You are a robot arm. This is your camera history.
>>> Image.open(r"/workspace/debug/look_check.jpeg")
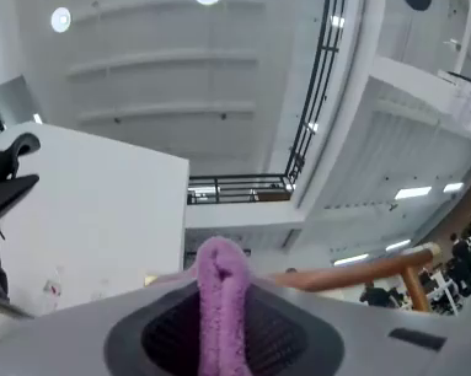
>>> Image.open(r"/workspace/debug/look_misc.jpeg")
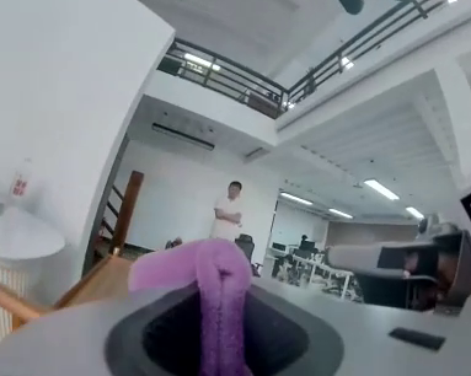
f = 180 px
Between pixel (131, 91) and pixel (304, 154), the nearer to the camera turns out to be pixel (131, 91).
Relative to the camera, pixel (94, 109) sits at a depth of seventy centimetres.
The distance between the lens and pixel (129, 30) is seventy-nine centimetres.
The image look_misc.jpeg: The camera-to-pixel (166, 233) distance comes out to three hundred twenty-seven centimetres.
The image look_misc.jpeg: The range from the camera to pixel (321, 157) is three hundred twenty-five centimetres.
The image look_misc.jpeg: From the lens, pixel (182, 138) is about two hundred ninety-eight centimetres away.
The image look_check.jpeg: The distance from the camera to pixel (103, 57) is three hundred thirty-nine centimetres.
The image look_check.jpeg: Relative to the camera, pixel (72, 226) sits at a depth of eighty-four centimetres.
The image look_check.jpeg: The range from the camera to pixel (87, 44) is three hundred seven centimetres.
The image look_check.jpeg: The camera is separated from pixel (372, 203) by three hundred thirty-three centimetres.
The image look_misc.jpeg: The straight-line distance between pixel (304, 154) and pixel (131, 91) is two hundred eighty-six centimetres.
